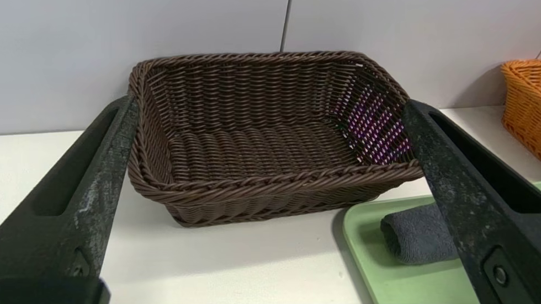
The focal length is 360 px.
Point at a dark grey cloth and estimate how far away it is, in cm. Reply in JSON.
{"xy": [415, 230], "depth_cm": 32.3}
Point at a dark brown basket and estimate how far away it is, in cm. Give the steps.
Position in the image: (272, 139)
Edges: (263, 53), (279, 216)
Size in pixels = sqrt((279 - 263)**2 + (216 - 53)**2) = 164 px
Real size ~ 18.9 cm
Depth = focal length * real size / size in pixels = 360 * 18.9 / 164 = 41.5 cm
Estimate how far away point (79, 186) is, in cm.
8.0
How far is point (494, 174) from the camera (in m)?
0.09
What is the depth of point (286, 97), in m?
0.46
